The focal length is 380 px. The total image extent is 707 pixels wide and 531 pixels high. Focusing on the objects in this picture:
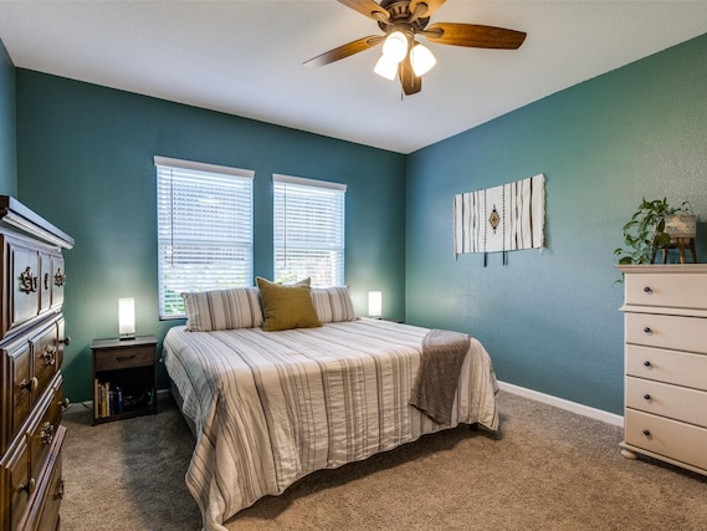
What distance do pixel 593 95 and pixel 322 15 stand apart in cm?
220

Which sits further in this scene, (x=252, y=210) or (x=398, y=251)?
(x=398, y=251)

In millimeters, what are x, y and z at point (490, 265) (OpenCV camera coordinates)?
(1382, 1, 3807)

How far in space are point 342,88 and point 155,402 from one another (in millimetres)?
2930

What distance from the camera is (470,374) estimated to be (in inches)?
100

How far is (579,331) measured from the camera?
3.04 meters

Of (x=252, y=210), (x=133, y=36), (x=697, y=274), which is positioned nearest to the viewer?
(x=697, y=274)

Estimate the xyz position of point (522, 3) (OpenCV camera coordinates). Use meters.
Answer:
(0.95, -1.47, 2.11)

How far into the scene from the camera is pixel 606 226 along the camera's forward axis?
2.88 m

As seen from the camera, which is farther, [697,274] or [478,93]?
[478,93]

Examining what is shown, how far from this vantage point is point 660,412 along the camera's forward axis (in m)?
2.15

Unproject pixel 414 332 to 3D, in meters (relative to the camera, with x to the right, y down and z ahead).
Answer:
(0.47, 0.52, 2.92)

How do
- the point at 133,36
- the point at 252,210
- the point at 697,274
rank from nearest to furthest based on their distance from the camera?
the point at 697,274 → the point at 133,36 → the point at 252,210

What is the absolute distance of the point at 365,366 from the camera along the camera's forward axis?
2.14 m

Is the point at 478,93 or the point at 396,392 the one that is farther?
the point at 478,93

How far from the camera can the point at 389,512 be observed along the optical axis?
180 centimetres

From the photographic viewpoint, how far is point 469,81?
3002 millimetres

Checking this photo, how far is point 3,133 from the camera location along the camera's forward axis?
8.63ft

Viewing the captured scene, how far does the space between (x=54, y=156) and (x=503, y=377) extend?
4.35 meters

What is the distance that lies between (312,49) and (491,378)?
8.40 ft

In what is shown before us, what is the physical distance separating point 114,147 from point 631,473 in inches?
172

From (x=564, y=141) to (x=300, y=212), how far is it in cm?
262

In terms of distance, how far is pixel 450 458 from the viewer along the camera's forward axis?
7.51 ft
